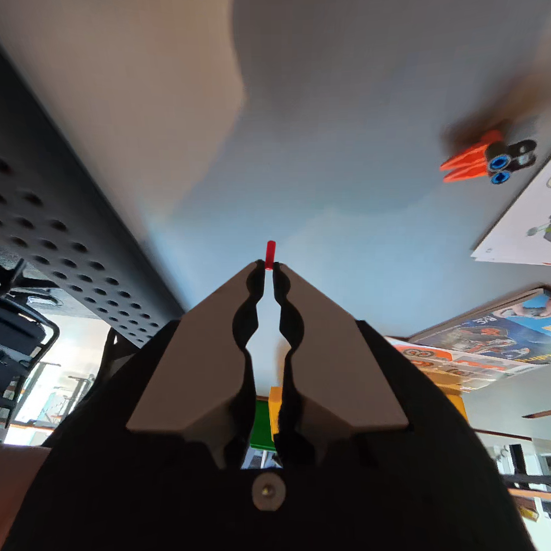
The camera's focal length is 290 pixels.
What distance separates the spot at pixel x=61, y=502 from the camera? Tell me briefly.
Looks like 5.0 cm.

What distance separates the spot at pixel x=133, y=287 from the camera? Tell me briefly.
Looks like 24.4 cm.

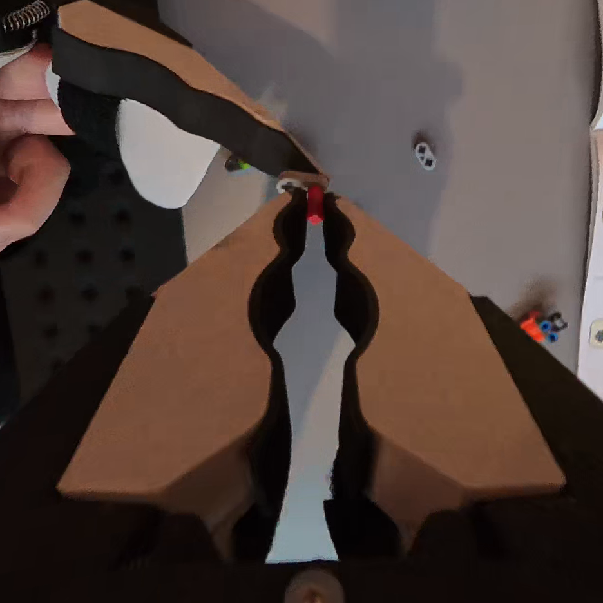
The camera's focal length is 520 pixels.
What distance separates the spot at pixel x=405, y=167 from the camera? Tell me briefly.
Looks like 27.9 cm.

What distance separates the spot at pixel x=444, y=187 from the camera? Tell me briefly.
Looks like 28.2 cm.

